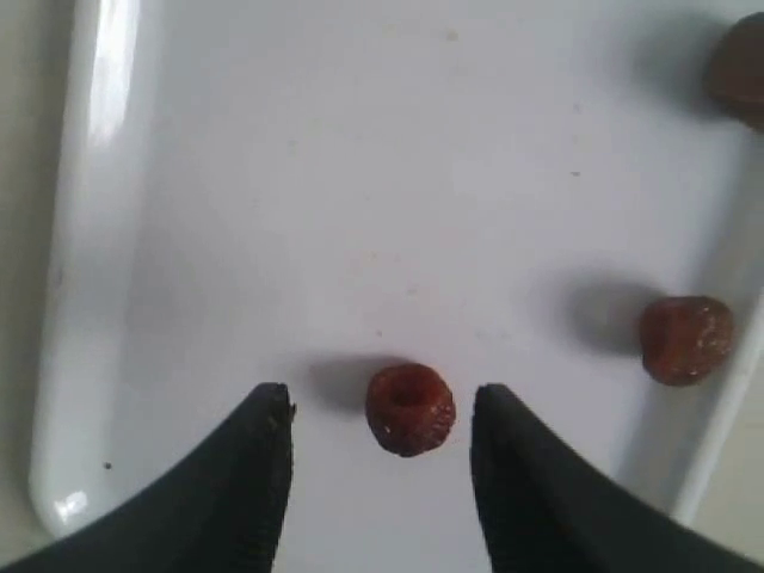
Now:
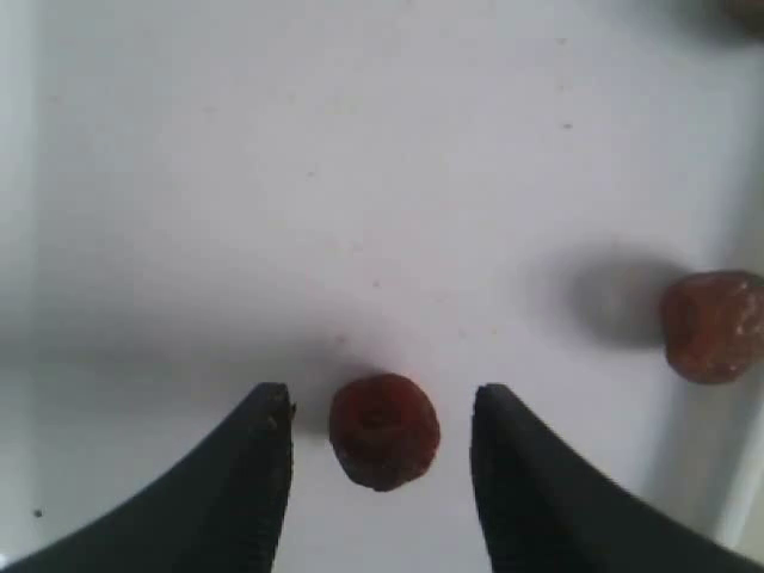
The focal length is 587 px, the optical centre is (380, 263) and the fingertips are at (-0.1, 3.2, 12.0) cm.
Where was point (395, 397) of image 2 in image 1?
[420, 382]
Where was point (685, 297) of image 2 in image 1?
[659, 316]
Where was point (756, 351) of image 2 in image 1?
[713, 361]
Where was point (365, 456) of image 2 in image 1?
[394, 428]
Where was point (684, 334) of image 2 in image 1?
[657, 345]
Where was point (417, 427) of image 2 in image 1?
[437, 408]
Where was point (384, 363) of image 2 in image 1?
[412, 354]
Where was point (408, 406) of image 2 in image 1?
[430, 390]
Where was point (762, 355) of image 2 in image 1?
[717, 364]
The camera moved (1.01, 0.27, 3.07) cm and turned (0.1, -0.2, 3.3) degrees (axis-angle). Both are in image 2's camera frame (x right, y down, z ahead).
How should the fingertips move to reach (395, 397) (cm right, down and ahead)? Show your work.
Match in image 1: (420, 382)
Lens distortion: small
Corrected for the turn = (420, 382) rotated by (-0.1, 0.2, -3.3) degrees = (429, 381)
Disparity in x = 429 − 395 = 34 px
Pixels from centre = 429 − 380 = 49 px
Depth = (focal length × move right − pixels from centre × move ahead) ÷ disparity = (587 × 1.01 − 49 × 3.07) ÷ 34 = (592.87 − 150.43) ÷ 34 = 442.44 ÷ 34 = 13.0 cm
Right of the camera = (x − centre x) × depth ÷ focal length = (395 − 380) × 13.0 ÷ 587 = 0.3 cm
Down from the camera = (y − centre y) × depth ÷ focal length = (397 − 263) × 13.0 ÷ 587 = 3.0 cm
Offset = (right, down, depth) − fingertips = (0.3, 3.0, 13.0) − (-0.1, 3.2, 12.0) = (0.4, -0.2, 1.0) cm
If I closed now, would that point be between the fingertips? maybe
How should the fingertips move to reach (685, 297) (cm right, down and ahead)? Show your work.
Match in image 1: (659, 316)
Lens distortion: small
Corrected for the turn = (659, 316) rotated by (-0.1, 0.2, -3.3) degrees = (664, 301)
Disparity in x = 664 − 685 = -21 px
Pixels from centre = 664 − 380 = 284 px
Depth = (focal length × move right − pixels from centre × move ahead) ÷ disparity = (587 × 1.01 − 284 × 3.07) ÷ (-21) = (592.87 − 871.88) ÷ (-21) = -279.01 ÷ (-21) = 13.3 cm
Right of the camera = (x − centre x) × depth ÷ focal length = (685 − 380) × 13.3 ÷ 587 = 6.9 cm
Down from the camera = (y − centre y) × depth ÷ focal length = (297 − 263) × 13.3 ÷ 587 = 0.8 cm
Offset = (right, down, depth) − fingertips = (6.9, 0.8, 13.3) − (-0.1, 3.2, 12.0) = (7.0, -2.4, 1.3) cm
If I closed now, would that point be between the fingertips? no
